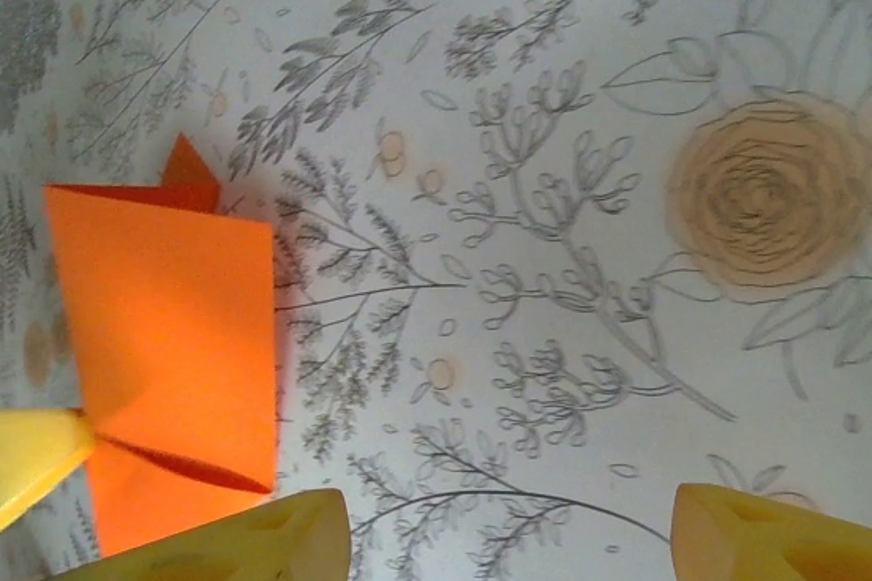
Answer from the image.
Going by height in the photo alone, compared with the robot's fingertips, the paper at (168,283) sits higher.
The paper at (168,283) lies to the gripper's left.
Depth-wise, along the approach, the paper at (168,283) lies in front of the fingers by 12.1 cm.
